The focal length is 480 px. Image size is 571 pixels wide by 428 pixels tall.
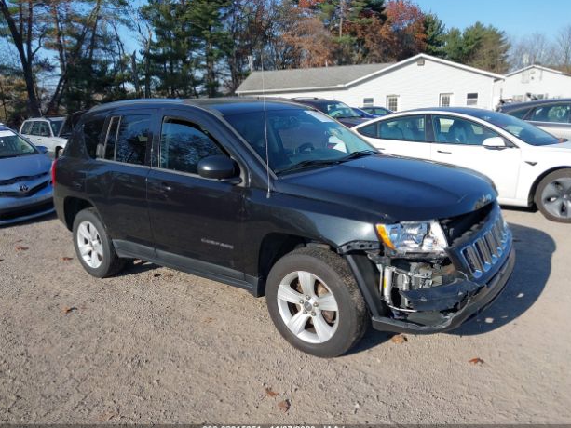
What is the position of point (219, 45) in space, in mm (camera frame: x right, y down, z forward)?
(-6207, -15863, 44845)

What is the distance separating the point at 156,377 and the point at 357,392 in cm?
144

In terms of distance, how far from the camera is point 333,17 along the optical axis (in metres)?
55.8

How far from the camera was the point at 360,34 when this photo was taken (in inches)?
2157

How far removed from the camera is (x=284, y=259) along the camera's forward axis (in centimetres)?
357

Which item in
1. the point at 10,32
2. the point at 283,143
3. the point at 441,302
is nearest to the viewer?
the point at 441,302

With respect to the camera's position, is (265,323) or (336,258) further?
(265,323)

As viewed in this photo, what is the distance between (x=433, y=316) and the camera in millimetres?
3180

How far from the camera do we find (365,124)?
28.2ft

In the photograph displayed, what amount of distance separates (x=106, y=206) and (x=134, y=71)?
36213 mm

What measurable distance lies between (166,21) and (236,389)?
42438 millimetres

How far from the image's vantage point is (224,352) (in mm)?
3736

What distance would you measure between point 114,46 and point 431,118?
114ft

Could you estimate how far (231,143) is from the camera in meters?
3.88

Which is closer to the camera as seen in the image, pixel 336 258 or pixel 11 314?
pixel 336 258

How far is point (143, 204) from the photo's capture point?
4.50 metres

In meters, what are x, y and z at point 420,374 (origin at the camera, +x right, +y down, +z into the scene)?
(0.94, 1.11, 3.33)

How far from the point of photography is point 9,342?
4.03 meters

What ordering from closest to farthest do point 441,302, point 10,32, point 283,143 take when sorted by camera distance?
1. point 441,302
2. point 283,143
3. point 10,32

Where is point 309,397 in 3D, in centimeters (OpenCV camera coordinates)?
(16, 120, 314)

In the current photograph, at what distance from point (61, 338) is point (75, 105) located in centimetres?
3424

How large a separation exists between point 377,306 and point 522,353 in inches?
47.0
